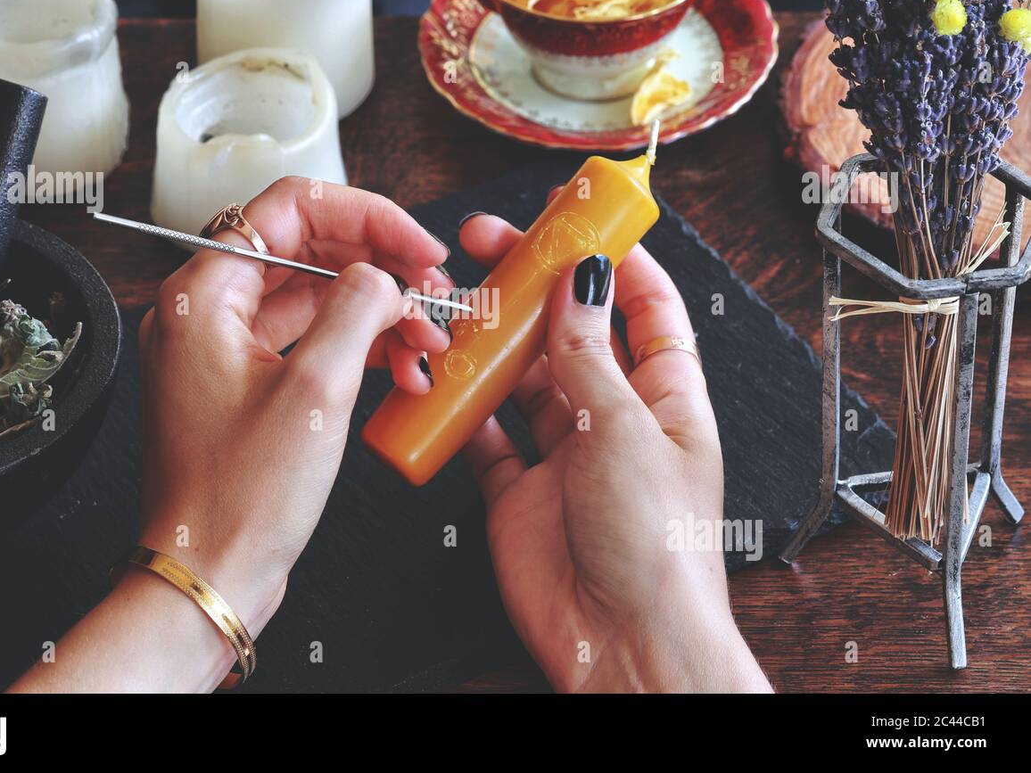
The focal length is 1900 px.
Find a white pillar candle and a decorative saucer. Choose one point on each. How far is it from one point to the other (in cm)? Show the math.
White pillar candle: pixel (37, 55), depth: about 71.5 cm
Decorative saucer: pixel (600, 126), depth: about 78.3 cm
Gap in the image plane: about 21.8 cm
Depth gap = 78.3 - 71.5 = 6.8 cm
Straight-line distance = sqrt(gap in the image plane^2 + depth gap^2) = sqrt(21.8^2 + 6.8^2) = 22.8 cm
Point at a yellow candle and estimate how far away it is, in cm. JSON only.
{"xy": [517, 320], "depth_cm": 62.0}
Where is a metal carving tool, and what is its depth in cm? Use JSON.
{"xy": [260, 255], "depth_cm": 62.3}
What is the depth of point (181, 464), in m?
0.582
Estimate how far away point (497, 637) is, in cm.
61.9
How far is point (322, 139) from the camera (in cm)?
71.4
